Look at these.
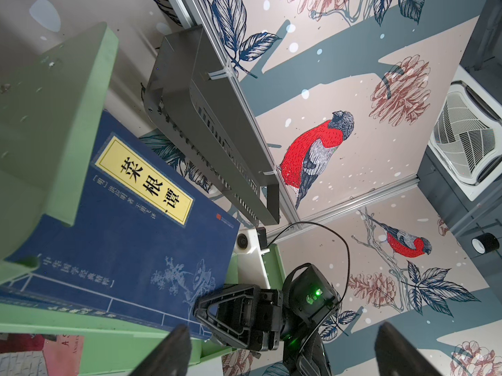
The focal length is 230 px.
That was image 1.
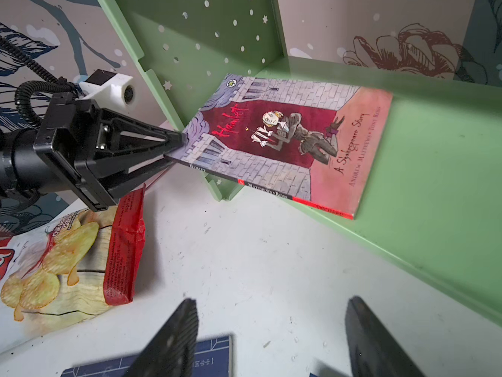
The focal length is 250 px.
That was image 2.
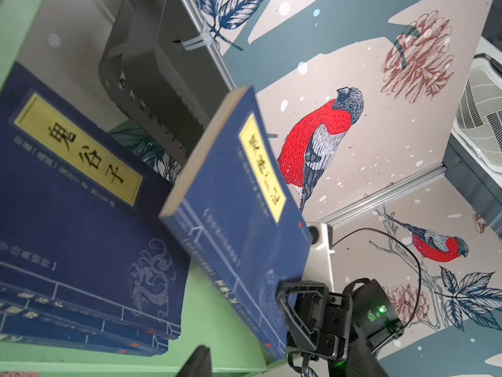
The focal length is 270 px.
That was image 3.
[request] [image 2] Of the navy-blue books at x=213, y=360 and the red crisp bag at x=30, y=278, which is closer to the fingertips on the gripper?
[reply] the navy-blue books
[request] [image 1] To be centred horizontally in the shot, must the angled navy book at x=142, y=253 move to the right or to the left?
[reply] right
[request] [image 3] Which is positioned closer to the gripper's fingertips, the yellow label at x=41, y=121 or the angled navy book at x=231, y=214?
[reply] the angled navy book
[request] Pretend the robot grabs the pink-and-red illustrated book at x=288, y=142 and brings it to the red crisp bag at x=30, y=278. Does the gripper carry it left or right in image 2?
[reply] left
